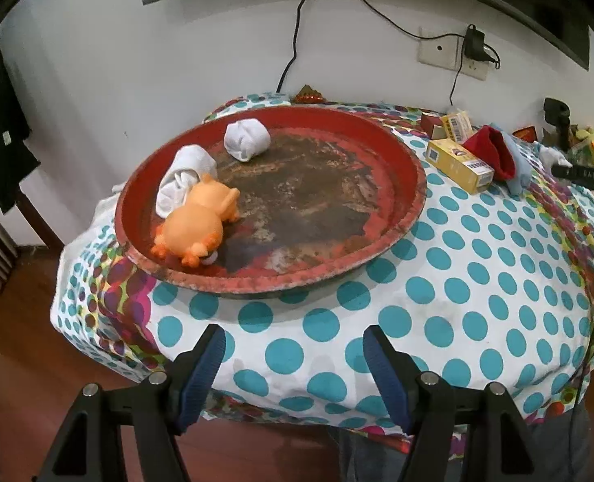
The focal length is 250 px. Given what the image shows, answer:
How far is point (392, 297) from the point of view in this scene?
168 millimetres

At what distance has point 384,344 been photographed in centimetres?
9.1

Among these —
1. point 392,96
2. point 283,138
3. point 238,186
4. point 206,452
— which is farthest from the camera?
point 206,452

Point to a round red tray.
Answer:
(403, 206)

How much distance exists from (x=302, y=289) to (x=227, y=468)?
76.4cm

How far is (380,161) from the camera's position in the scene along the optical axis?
0.959 feet

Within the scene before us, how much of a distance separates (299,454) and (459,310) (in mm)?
700

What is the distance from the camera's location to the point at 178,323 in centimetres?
16.3

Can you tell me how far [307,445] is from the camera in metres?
0.556

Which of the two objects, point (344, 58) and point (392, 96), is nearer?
point (344, 58)

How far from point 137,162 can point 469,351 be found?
0.837m

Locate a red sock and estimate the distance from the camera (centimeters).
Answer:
(491, 150), 22.3 centimeters

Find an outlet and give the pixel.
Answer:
(452, 54)

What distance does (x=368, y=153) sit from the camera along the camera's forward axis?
12.08 inches

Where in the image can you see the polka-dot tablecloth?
(460,296)

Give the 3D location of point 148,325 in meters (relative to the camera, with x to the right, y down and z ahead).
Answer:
(-0.116, 0.064, 0.163)

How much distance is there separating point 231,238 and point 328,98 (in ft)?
1.364

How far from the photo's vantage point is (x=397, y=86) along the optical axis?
0.425 m

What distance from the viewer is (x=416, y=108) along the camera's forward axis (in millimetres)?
450

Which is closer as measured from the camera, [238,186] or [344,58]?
[238,186]

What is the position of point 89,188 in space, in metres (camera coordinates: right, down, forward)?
(-0.782, -0.218, 0.693)
